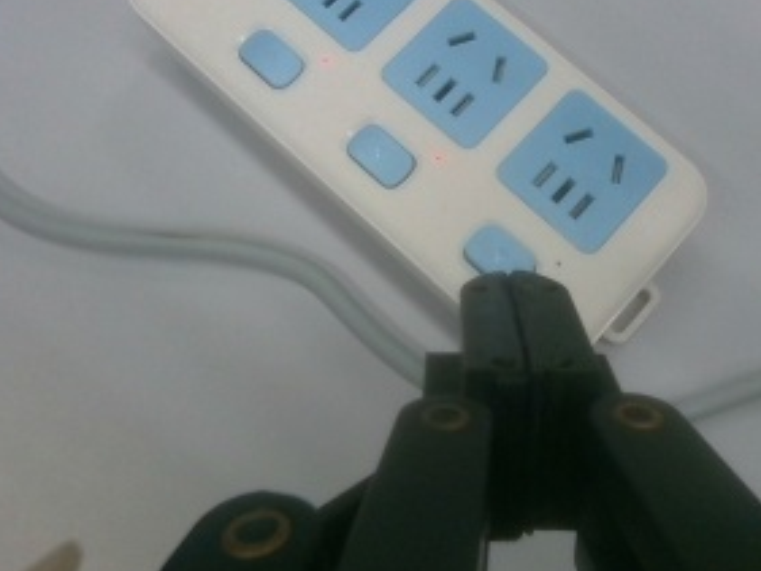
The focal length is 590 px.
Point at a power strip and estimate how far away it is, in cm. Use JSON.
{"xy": [467, 142], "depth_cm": 15.8}
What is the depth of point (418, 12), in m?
0.165
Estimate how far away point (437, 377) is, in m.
0.090
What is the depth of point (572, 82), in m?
0.162
